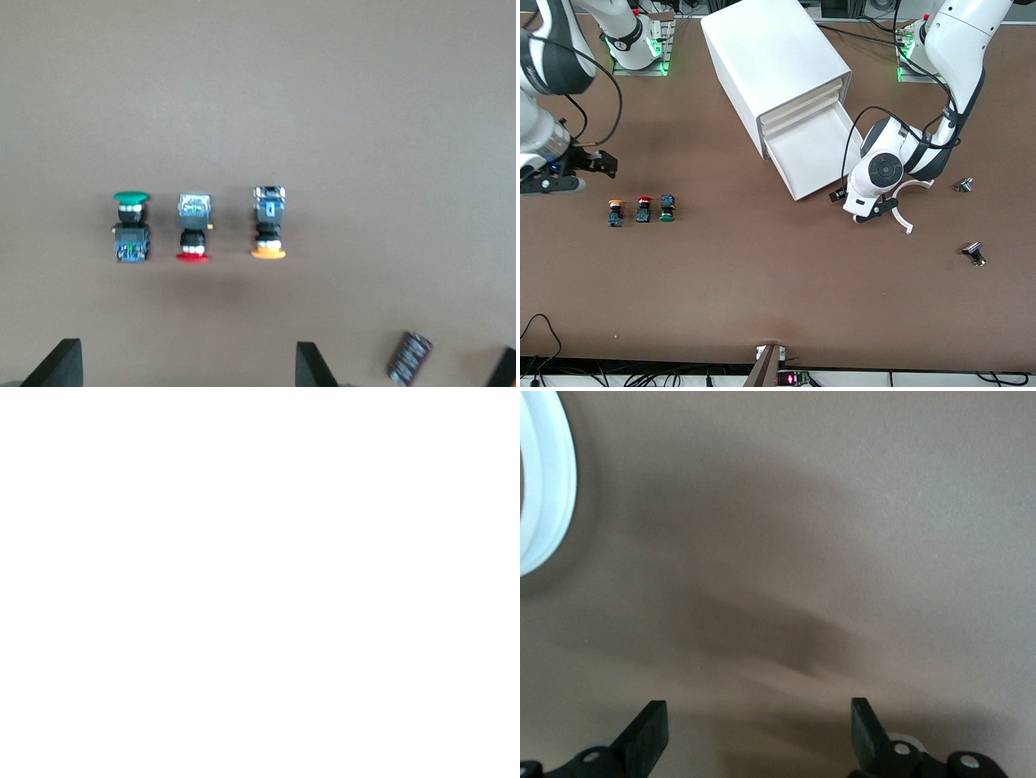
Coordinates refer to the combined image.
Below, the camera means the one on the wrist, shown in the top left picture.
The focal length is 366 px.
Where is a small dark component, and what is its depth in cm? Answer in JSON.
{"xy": [409, 358], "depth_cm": 43.8}
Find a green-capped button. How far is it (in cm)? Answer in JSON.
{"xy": [131, 229], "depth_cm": 40.7}
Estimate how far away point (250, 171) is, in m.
0.426
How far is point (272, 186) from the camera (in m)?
0.429
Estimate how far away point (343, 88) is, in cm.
41.2
